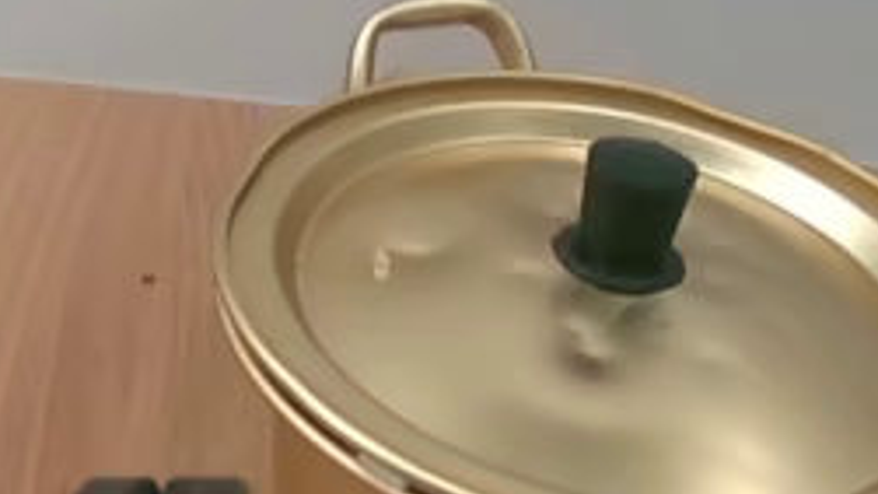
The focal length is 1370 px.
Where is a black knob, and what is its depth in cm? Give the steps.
Pixel: (634, 197)
Endpoints: (615, 292), (637, 136)
Span in the image = √((637 - 615)² + (292 - 136)²) = 158 px
Physical span ≈ 3.2 cm
Distance from the camera = focal length × physical span / span in the image = 1370 × 3.2 / 158 = 27.7 cm
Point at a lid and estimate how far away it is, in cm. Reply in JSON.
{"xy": [613, 320], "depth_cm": 26.9}
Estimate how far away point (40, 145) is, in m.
0.458
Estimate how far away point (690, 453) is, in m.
0.245
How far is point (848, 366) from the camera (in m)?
0.271
